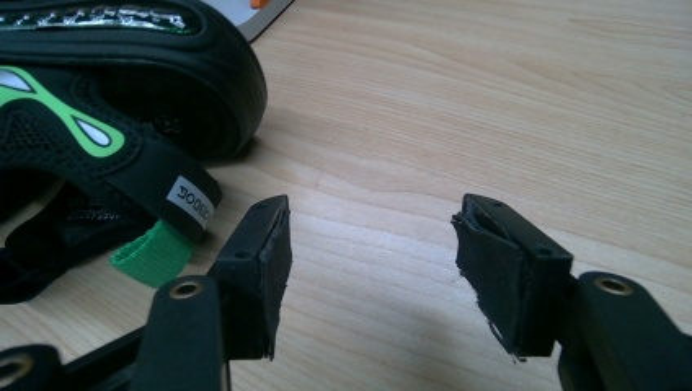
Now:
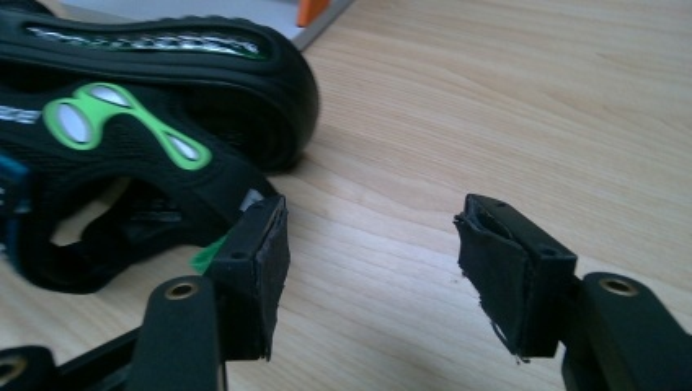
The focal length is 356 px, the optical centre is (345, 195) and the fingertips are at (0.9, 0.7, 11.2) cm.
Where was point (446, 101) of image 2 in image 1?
[409, 77]
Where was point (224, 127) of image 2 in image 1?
[156, 113]
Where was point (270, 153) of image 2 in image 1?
[214, 140]
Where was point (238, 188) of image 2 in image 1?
[161, 175]
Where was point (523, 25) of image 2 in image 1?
out of view
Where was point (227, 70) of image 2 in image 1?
[148, 47]
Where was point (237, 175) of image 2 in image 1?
[159, 160]
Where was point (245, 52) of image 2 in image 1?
[168, 26]
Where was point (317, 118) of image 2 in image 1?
[263, 99]
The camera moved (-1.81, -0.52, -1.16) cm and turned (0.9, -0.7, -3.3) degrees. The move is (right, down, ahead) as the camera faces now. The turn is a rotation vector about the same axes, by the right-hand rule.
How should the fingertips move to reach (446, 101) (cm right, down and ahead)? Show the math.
Match in image 1: (409, 77)
Lens distortion: small
With the camera's turn undone = (409, 77) rotated by (-0.9, 0.7, 3.3) degrees = (420, 87)
Disparity in x = 420 − 446 = -26 px
Pixels from centre = 420 − 345 = 75 px
Depth = (focal length × move right − pixels from centre × move ahead) / disparity = (356 × (-1.81) − 75 × (-1.16)) / (-26) = (-644.36 − (-87)) / (-26) = -557.36 / (-26) = 21.4 cm
Right of the camera = (x − centre x) × depth / focal length = (446 − 345) × 21.4 / 356 = 6.1 cm
Down from the camera = (y − centre y) × depth / focal length = (101 − 195) × 21.4 / 356 = -5.7 cm
From the fingertips = (right, down, depth) − fingertips = (6.1, -5.7, 21.4) − (0.9, 0.7, 11.2) = (5.2, -6.4, 10.2) cm
Between the fingers? no
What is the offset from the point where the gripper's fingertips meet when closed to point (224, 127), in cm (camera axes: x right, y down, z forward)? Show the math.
Match in image 1: (156, 113)
Lens distortion: small
With the camera's turn undone = (156, 113) rotated by (-0.9, 0.7, 3.3) degrees = (167, 109)
Disparity in x = 167 − 224 = -57 px
Pixels from centre = 167 − 345 = -178 px
Depth = (focal length × move right − pixels from centre × move ahead) / disparity = (356 × (-1.81) − (-178) × (-1.16)) / (-57) = (-644.36 − 206.48) / (-57) = -850.84 / (-57) = 14.9 cm
Right of the camera = (x − centre x) × depth / focal length = (224 − 345) × 14.9 / 356 = -5.1 cm
Down from the camera = (y − centre y) × depth / focal length = (127 − 195) × 14.9 / 356 = -2.8 cm
From the fingertips = (right, down, depth) − fingertips = (-5.1, -2.8, 14.9) − (0.9, 0.7, 11.2) = (-6.0, -3.5, 3.7) cm
Between the fingers? no
